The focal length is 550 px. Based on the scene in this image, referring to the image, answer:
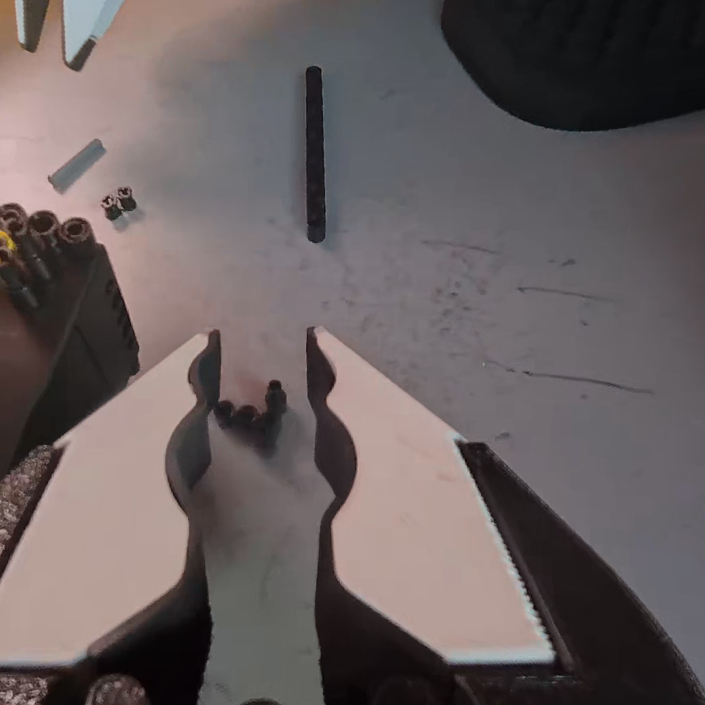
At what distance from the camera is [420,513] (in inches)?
3.29

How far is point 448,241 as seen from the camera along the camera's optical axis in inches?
9.33

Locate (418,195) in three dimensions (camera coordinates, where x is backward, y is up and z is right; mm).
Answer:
(-250, 66, 25)

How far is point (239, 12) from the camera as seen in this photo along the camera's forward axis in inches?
12.30

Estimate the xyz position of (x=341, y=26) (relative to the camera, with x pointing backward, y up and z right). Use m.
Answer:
(-0.309, 0.170, -0.010)

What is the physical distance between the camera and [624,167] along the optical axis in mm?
264

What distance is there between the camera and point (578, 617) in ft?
0.232

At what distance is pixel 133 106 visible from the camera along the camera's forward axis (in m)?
0.269

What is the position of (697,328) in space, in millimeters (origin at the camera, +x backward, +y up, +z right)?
(-223, 7, 121)

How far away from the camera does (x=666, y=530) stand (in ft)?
0.596

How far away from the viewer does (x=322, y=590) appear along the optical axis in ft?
0.276

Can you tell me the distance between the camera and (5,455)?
0.105 m
